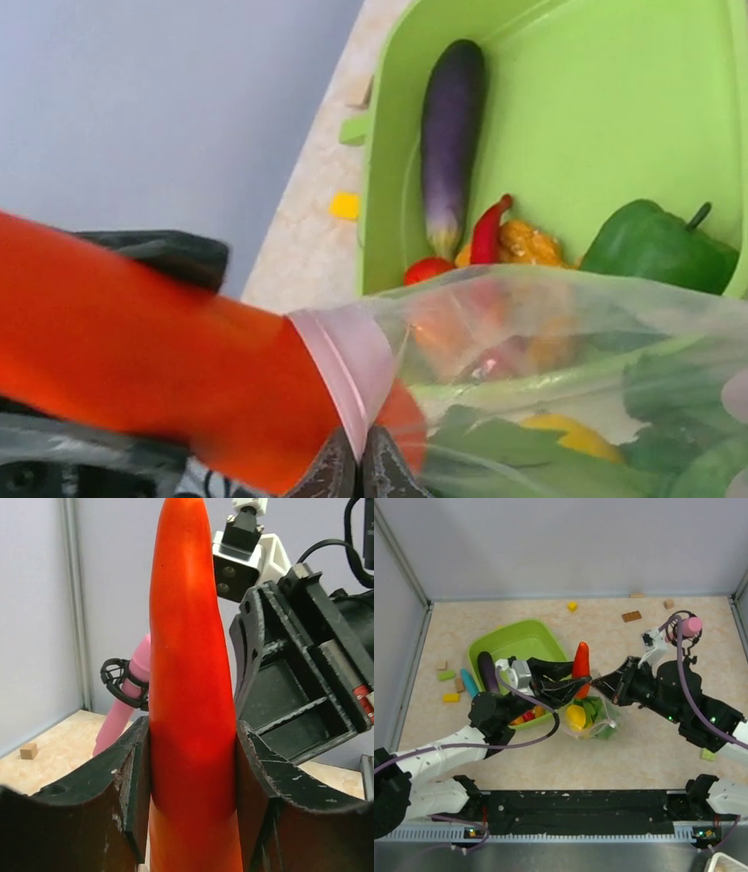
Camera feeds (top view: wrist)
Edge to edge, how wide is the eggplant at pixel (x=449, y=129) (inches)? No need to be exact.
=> 2 in
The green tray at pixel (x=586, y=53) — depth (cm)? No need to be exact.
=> 51 cm
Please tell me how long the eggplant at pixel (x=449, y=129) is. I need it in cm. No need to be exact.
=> 18 cm
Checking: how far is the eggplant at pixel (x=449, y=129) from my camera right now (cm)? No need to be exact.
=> 54 cm
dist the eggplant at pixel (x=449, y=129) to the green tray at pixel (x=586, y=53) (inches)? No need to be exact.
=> 5 in
